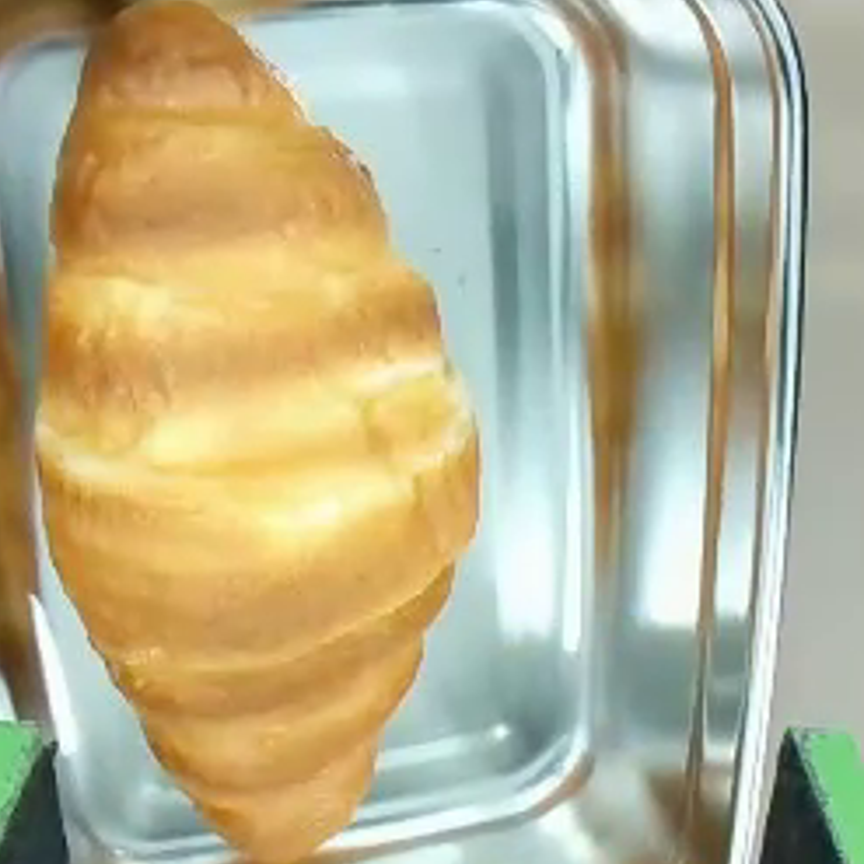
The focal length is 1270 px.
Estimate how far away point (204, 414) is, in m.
0.170
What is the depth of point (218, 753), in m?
0.196
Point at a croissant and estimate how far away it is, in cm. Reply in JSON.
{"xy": [246, 470], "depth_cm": 17.1}
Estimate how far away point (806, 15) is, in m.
0.221
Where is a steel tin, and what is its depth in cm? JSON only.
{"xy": [690, 585], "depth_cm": 20.7}
